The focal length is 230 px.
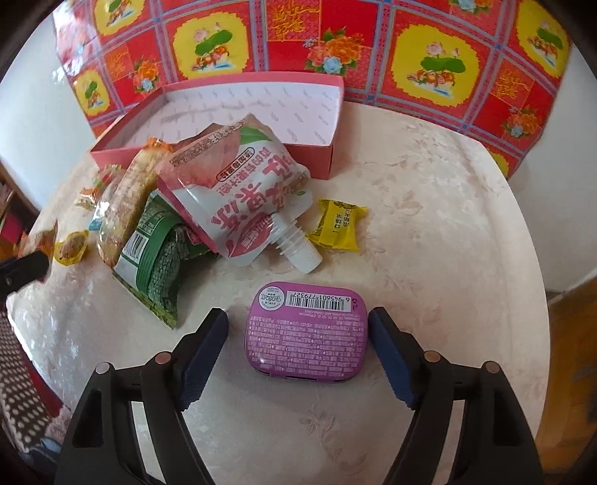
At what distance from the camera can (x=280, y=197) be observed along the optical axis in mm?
116

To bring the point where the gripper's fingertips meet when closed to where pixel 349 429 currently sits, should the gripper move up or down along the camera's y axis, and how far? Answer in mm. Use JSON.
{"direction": "down", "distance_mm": 55}

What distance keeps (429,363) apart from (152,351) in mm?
140

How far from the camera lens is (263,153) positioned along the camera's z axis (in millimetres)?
112

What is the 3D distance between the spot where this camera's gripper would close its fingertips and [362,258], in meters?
0.049

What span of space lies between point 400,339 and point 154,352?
130 millimetres

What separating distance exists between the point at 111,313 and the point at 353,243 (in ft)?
0.549

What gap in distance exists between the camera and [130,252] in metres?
0.096

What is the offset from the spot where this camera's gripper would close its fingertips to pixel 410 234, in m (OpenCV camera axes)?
(0.076, -0.047, 0.016)

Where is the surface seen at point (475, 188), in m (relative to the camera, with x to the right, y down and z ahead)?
(0.168, -0.059, 0.166)

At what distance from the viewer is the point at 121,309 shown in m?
0.116

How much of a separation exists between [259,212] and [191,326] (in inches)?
2.94

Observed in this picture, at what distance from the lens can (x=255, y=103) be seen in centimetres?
23.7

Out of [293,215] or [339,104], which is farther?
[339,104]

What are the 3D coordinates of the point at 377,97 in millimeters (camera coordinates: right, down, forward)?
(102, -201, 242)

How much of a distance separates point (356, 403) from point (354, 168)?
169 mm

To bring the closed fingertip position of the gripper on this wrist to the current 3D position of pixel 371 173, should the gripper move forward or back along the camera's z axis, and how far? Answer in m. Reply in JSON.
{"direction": "forward", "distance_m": 0.046}

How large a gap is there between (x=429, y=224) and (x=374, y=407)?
127 millimetres

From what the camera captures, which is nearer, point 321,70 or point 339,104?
point 339,104

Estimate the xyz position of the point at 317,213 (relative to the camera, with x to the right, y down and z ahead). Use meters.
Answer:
(0.012, -0.024, 0.153)

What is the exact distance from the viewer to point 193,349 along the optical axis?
0.076 meters

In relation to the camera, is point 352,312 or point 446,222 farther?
point 446,222

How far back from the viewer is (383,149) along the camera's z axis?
19.4 cm

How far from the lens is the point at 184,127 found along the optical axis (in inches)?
8.56

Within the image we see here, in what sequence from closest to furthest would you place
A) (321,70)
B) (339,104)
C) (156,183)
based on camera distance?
1. (156,183)
2. (339,104)
3. (321,70)

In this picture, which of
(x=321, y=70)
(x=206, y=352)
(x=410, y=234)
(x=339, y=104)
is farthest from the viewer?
(x=321, y=70)

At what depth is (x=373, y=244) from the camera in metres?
0.142
